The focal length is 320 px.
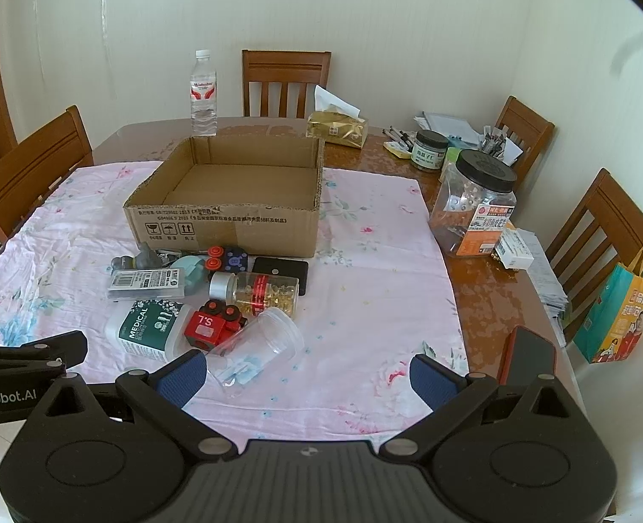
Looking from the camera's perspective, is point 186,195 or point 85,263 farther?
point 186,195

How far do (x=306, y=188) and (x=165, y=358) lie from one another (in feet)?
1.163

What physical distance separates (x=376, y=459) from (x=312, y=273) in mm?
346

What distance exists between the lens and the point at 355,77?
127.6 centimetres

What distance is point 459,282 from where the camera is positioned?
41.2cm

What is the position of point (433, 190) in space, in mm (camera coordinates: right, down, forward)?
(221, -142, 591)

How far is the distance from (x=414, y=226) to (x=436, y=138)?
0.855 feet

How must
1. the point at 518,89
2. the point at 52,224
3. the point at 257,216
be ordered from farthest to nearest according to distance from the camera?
the point at 518,89 > the point at 52,224 > the point at 257,216

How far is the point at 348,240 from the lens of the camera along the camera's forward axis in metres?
0.445

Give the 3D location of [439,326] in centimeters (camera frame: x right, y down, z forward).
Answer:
(14.1, 7.6, 35.2)

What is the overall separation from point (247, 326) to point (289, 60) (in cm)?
128.9

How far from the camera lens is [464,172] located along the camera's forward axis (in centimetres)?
38.6

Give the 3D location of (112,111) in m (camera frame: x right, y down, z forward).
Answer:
(-1.094, -0.819, 1.270)

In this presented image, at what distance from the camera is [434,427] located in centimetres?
6.1

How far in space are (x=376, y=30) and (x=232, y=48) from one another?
63.8cm

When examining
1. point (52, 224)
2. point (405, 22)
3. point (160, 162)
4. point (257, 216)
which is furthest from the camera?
point (405, 22)

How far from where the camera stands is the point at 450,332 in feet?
1.139

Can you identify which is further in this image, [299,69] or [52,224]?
[299,69]

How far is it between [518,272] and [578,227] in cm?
73.0

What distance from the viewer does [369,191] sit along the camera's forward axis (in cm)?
55.1

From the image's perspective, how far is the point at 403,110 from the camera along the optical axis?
1.386m

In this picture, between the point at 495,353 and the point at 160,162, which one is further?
the point at 160,162

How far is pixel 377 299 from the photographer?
0.374 metres
